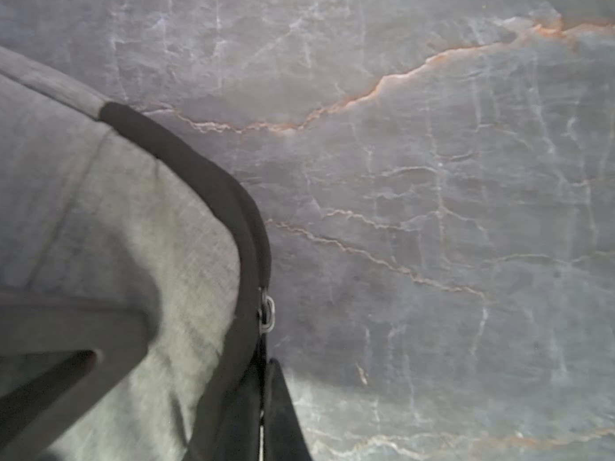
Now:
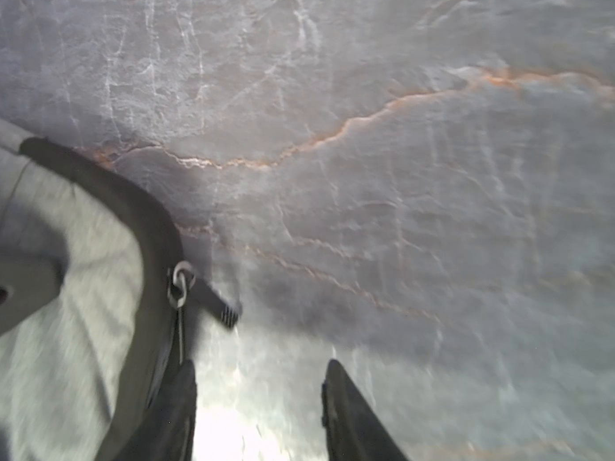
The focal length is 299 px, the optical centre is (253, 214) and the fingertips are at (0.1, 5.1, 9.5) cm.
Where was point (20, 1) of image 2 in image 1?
out of view
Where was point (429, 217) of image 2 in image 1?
[474, 183]
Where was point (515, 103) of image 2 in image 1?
[569, 57]
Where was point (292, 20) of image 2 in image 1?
out of view
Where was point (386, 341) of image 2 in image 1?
[425, 320]
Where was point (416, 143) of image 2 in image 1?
[459, 102]
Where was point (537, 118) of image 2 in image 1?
[593, 73]
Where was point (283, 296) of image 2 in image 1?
[310, 273]
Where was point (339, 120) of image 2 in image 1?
[373, 78]
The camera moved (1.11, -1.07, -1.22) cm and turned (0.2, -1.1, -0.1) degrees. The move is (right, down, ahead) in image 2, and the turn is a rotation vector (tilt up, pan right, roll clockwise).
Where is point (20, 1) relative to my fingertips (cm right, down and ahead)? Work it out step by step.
Same point in image 1: out of view, so can't triangulate
Depth ≈ 14.5 cm
Right of the camera ≈ -11.4 cm
Down from the camera ≈ -9.6 cm
From the fingertips = (right, down, depth) - fingertips = (-11.4, -9.6, 14.5) - (0.1, 5.1, 9.5) = (-11.5, -14.7, 5.0) cm
If I closed now, would that point be between the fingertips? no
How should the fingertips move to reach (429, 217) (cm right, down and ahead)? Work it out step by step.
Same point in image 1: (474, 183)
Lens distortion: small
Without the rotation = (474, 183) rotated by (-0.2, 1.1, 0.1) degrees = (483, 184)
Disparity in x = 483 - 429 = 54 px
Pixels from centre = 483 - 253 = 230 px
Depth = (focal length × move right - pixels from centre × move ahead) / disparity = (299 × 1.11 - 230 × (-1.22)) / 54 = (331.89 - (-280.6)) / 54 = 612.49 / 54 = 11.3 cm
Right of the camera = (x - centre x) × depth / focal length = (429 - 253) × 11.3 / 299 = 6.7 cm
Down from the camera = (y - centre y) × depth / focal length = (217 - 214) × 11.3 / 299 = 0.1 cm
From the fingertips = (right, down, depth) - fingertips = (6.7, 0.1, 11.3) - (0.1, 5.1, 9.5) = (6.6, -5.0, 1.8) cm
If I closed now, would that point be between the fingertips? no
